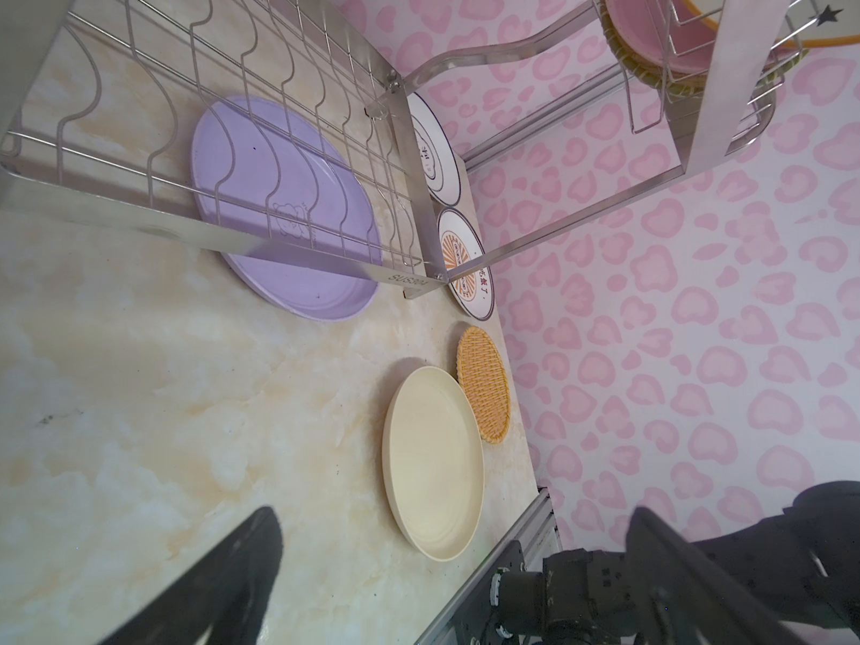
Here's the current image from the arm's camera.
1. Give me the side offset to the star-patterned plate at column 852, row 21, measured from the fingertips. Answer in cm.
25.5 cm to the right
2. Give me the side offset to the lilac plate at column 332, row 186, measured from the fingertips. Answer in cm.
12.1 cm to the left
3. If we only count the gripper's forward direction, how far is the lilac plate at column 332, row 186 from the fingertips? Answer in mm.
349 mm
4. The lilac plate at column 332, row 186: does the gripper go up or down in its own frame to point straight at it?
up
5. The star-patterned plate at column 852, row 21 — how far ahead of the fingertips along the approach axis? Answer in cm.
21.6 cm
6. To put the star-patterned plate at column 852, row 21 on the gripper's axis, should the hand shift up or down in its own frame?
up
